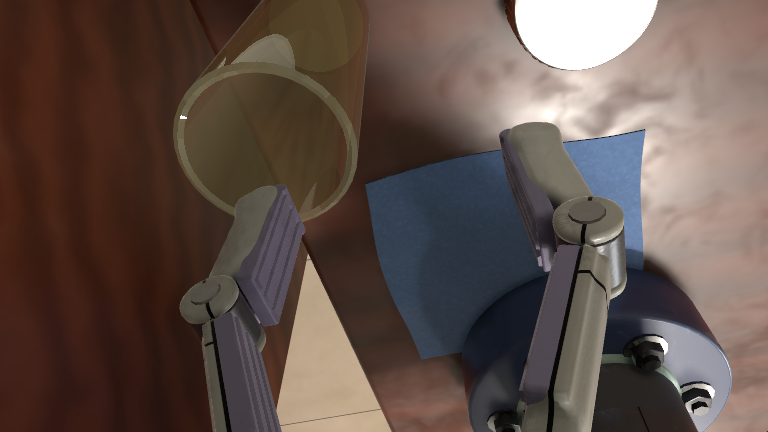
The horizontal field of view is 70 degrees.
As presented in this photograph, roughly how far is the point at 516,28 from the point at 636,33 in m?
0.054

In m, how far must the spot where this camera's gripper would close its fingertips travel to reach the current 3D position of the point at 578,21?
0.165

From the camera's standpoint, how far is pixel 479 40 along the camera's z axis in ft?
0.890

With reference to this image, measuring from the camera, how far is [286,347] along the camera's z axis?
0.429 metres

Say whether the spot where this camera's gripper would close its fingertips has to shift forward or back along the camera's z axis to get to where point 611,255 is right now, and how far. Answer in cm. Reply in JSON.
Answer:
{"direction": "back", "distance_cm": 3.5}

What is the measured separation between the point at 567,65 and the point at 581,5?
0.088 ft

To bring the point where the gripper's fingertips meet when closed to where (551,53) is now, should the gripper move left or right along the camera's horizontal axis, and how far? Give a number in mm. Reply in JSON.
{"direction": "right", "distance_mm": 74}

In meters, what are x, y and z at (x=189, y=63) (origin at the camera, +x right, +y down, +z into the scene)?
(-0.133, -0.104, 0.374)

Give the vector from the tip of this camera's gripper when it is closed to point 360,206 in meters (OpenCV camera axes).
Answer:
(-0.017, -0.004, 0.200)

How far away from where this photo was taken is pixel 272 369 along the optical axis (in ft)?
1.297

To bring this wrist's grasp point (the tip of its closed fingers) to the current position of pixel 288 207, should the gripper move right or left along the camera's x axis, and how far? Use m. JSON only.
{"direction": "left", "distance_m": 0.027}

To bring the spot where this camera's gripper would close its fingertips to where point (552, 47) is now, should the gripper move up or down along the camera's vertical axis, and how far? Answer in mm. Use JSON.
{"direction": "up", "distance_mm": 76}

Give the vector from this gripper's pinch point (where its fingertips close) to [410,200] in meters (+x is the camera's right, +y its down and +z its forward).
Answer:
(0.013, -0.008, 0.195)

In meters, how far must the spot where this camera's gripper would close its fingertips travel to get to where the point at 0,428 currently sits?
0.158

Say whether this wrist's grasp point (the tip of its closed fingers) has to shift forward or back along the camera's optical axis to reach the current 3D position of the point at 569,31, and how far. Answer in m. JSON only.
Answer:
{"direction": "forward", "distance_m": 0.117}

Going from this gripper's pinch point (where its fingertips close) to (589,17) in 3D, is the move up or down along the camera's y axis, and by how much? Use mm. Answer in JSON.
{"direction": "up", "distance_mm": 87}

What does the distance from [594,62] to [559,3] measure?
0.034 m

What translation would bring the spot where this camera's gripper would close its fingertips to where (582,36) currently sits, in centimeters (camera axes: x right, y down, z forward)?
(8.7, -8.0, 11.8)

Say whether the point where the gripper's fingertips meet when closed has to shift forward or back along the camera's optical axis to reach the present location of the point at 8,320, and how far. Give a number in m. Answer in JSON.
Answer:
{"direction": "forward", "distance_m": 0.064}

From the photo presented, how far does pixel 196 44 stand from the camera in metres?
0.392
